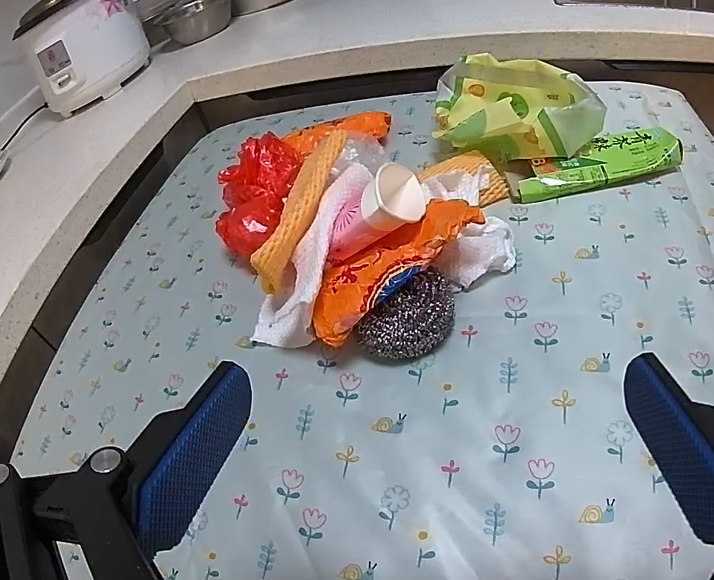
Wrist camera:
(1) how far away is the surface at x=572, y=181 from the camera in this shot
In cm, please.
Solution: 35.5 cm
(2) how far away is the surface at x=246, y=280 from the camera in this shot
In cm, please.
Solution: 40.6 cm
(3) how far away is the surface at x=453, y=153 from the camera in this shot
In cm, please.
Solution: 44.6 cm
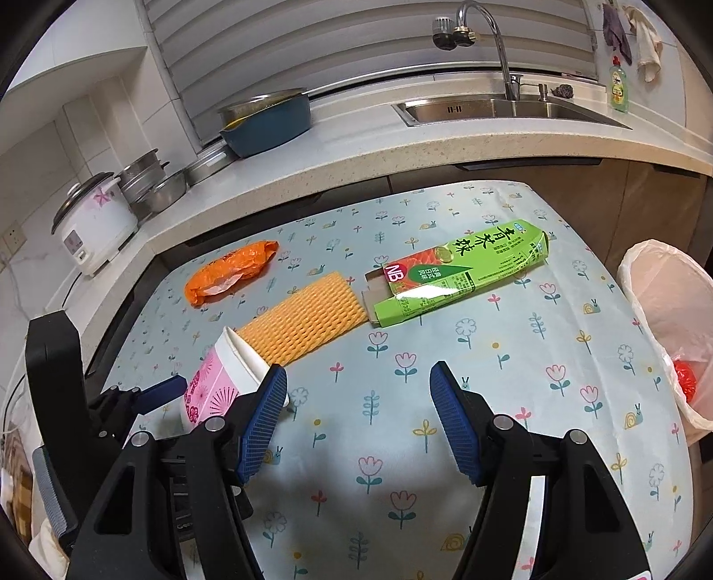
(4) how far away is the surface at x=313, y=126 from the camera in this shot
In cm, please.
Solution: 72.5 cm
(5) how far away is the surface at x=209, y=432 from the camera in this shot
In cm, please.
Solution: 6.8 cm
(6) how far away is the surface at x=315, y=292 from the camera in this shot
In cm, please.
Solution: 24.0 cm
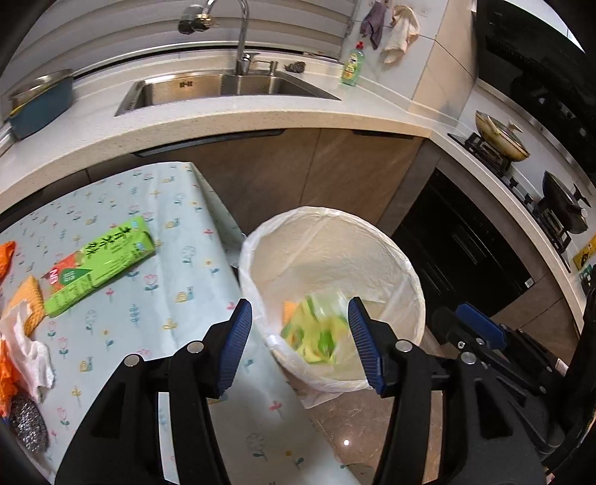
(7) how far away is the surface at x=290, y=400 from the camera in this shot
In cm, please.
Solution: 15.8 cm
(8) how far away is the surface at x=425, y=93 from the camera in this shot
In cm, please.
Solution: 70.5 cm
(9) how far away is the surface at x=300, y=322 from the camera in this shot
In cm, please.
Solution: 39.0 cm
